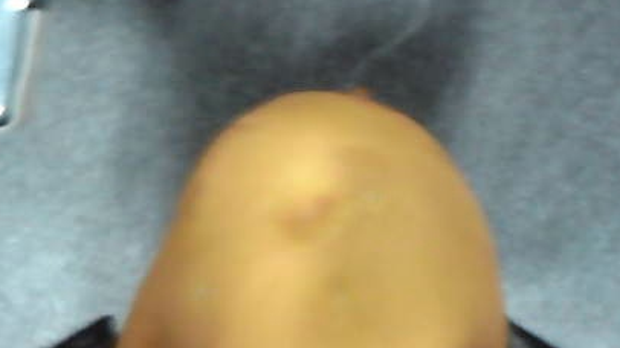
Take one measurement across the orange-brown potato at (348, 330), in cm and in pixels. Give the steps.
Actual size ≈ 6.3 cm
Edges: (122, 330), (507, 330)
Size in the image = 507 - 122 = 385 px
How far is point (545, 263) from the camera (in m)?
0.154
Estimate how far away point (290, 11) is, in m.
0.142
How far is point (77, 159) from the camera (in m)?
0.153
